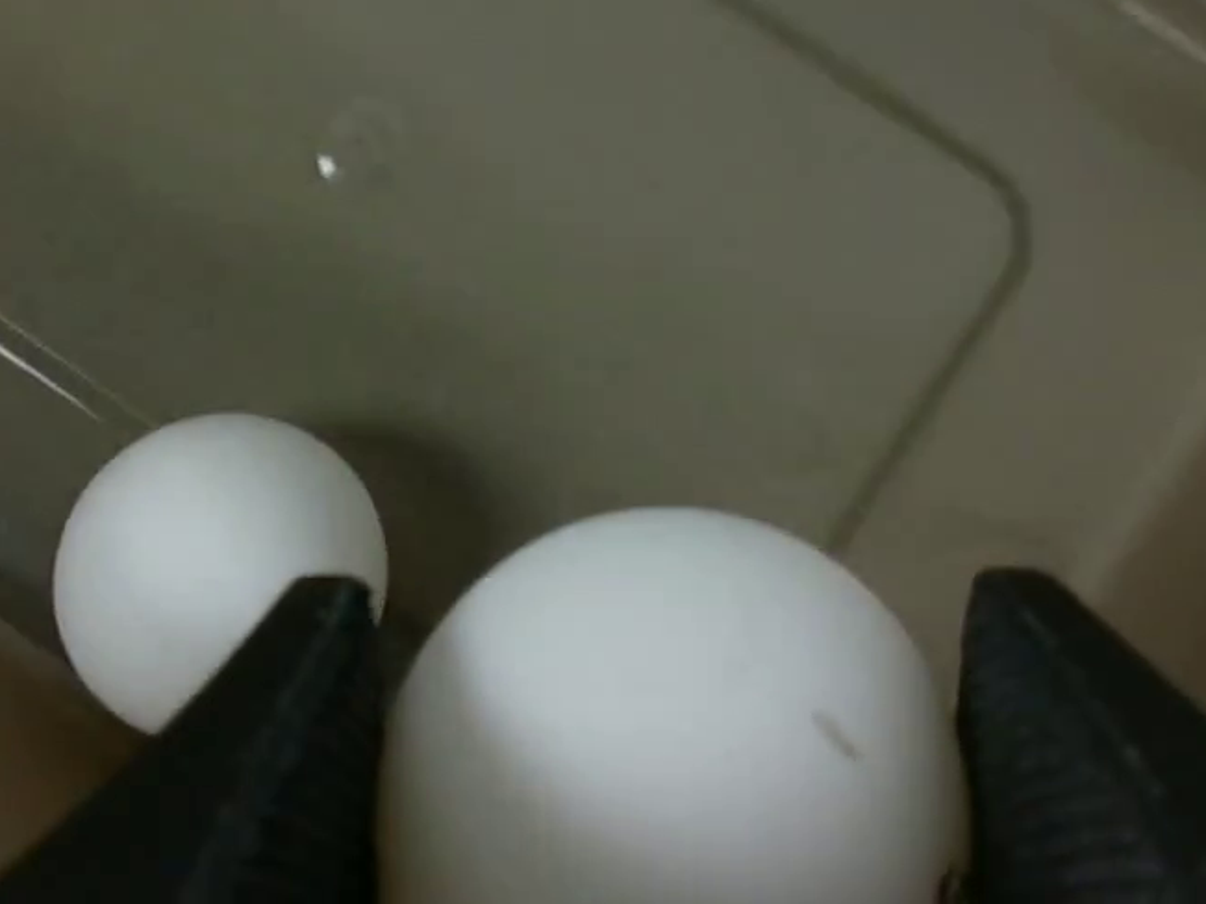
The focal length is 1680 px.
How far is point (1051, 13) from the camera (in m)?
0.243
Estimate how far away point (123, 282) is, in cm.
23.5
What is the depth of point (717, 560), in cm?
10.8
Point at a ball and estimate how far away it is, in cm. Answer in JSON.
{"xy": [669, 734], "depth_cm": 9.8}
